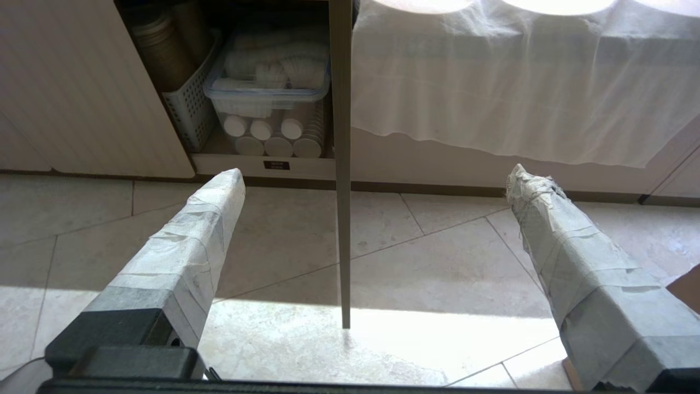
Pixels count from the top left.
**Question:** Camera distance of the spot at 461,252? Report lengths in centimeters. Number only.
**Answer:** 92.3

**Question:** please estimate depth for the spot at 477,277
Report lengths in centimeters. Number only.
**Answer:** 87.9

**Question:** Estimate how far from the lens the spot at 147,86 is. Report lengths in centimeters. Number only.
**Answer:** 77.6

